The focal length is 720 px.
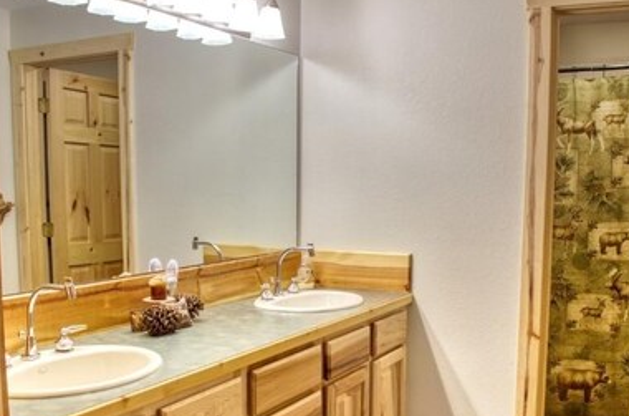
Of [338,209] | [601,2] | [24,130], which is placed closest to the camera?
[24,130]

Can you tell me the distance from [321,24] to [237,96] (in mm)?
528

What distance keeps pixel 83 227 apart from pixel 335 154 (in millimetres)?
1247

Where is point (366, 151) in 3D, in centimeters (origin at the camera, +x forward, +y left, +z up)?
(307, -22, 24)

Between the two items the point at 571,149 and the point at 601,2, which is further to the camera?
the point at 571,149

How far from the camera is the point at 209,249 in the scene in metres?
2.74

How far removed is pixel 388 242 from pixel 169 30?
1.22m

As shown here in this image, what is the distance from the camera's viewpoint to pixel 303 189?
3214 millimetres

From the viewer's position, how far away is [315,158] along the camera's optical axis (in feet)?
10.4

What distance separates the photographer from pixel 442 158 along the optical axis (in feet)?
9.63

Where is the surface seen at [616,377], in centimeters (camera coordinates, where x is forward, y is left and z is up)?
(360, -155, -86)

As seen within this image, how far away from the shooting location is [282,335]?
83.9 inches

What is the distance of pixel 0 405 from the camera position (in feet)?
3.77

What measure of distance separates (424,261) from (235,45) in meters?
1.15

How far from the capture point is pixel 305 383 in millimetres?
2223

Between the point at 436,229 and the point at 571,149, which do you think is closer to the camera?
the point at 436,229

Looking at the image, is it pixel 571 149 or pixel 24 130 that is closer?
pixel 24 130

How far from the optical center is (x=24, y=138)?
203cm

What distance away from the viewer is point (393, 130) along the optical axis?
9.92 ft

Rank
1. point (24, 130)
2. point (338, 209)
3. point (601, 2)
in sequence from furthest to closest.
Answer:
1. point (338, 209)
2. point (601, 2)
3. point (24, 130)

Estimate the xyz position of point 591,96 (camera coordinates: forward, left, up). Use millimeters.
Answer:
(3609, -1386, 551)

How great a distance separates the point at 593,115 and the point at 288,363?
228 cm

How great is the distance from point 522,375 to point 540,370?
7cm
